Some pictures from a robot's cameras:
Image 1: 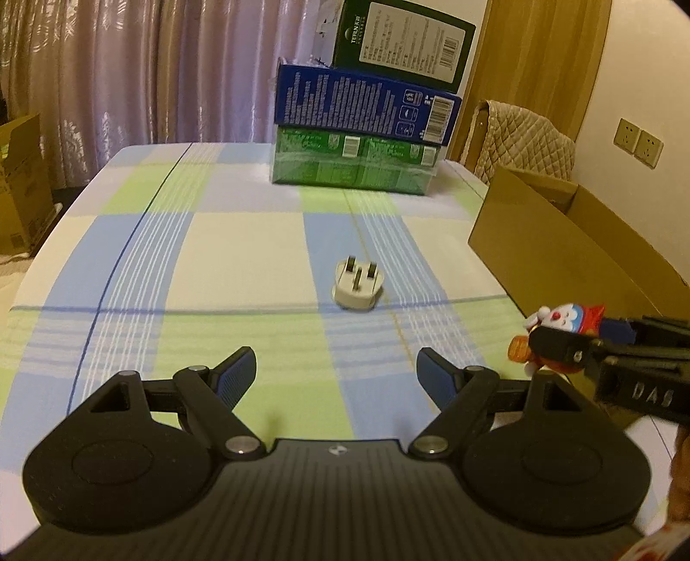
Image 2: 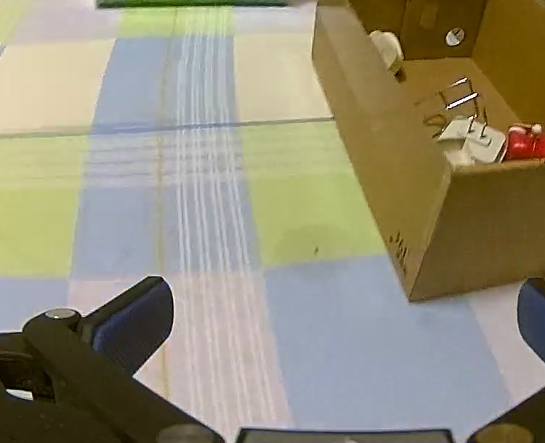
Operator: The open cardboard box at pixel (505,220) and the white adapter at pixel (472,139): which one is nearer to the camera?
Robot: The open cardboard box
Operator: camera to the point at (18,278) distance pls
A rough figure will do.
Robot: Approximately 39 centimetres
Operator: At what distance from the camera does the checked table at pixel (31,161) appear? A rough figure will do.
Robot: Approximately 47 centimetres
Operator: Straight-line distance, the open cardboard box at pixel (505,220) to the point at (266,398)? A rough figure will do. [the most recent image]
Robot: Approximately 19 centimetres
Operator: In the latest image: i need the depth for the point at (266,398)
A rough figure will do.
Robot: Approximately 34 centimetres
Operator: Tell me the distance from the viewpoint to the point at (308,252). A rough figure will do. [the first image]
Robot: Approximately 36 centimetres
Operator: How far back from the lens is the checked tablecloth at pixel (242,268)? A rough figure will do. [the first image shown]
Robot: Approximately 33 centimetres
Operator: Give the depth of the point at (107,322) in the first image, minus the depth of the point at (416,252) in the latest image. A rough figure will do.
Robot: -12 centimetres
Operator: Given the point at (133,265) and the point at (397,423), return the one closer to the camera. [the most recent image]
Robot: The point at (397,423)
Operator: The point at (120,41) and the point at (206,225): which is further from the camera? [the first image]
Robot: The point at (120,41)
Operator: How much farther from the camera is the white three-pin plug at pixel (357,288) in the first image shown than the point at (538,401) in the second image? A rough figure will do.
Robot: 23 centimetres
